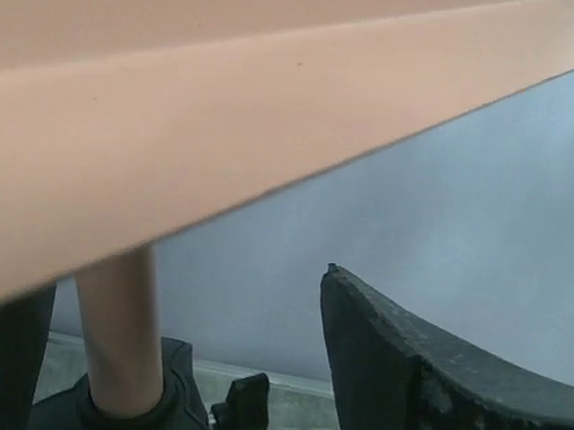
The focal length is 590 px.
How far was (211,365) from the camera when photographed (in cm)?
63.9

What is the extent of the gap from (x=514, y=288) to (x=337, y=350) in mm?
496

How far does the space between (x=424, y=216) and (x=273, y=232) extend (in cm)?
14.5

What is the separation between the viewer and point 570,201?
53.9 centimetres

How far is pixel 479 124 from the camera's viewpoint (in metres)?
0.522

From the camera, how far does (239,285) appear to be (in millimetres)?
633

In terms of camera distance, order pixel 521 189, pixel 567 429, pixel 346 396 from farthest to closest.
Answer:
pixel 521 189 → pixel 346 396 → pixel 567 429

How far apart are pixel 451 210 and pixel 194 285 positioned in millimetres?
277

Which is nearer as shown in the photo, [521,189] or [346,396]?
[346,396]

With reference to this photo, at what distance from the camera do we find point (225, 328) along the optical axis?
26.03 inches

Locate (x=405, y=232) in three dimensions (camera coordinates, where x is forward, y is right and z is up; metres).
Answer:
(0.576, 0.109, -0.016)

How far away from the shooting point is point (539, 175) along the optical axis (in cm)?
53.4

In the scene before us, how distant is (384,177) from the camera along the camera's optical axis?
1.821 feet

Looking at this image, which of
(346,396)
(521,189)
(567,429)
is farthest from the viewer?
(521,189)

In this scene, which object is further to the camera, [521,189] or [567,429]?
[521,189]

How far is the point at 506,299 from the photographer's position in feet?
1.933

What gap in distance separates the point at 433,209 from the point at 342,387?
17.90 inches

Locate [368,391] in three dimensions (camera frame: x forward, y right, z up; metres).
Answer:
(0.107, 0.014, -0.031)

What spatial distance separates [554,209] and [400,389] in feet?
1.651

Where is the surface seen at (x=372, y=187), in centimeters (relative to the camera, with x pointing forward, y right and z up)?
(56.1, 7.7, 2.6)

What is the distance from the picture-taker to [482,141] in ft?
1.729

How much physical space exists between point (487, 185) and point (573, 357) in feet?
0.664
